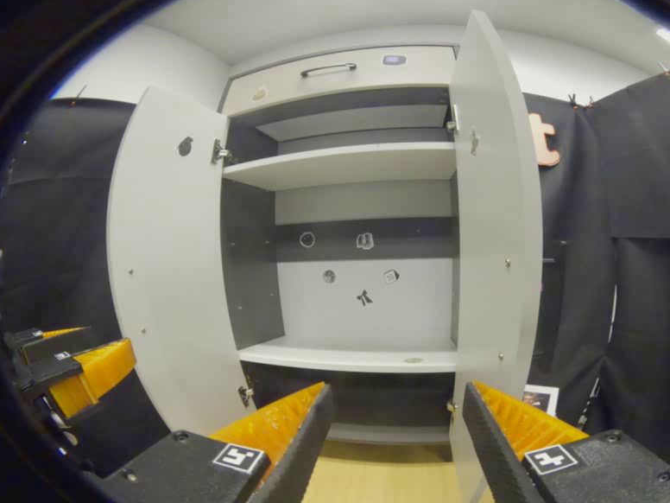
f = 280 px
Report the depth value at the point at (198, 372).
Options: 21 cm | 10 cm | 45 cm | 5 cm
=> 45 cm
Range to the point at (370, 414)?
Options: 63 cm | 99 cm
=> 63 cm
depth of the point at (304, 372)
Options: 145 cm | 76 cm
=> 76 cm
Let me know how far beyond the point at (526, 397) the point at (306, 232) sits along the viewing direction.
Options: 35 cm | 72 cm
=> 35 cm
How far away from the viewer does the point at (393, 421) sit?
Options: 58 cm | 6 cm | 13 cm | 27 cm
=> 58 cm
